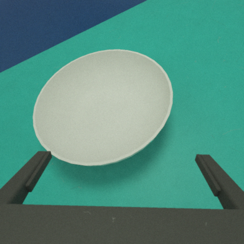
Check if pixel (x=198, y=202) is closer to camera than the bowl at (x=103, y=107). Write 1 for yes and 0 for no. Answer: 1
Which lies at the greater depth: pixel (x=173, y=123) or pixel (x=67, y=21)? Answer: Pixel (x=67, y=21).
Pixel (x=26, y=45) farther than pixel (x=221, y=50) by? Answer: 1838 mm.
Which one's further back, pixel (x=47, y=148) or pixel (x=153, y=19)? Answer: Pixel (x=153, y=19).
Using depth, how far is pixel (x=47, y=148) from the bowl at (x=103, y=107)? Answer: 118 mm.
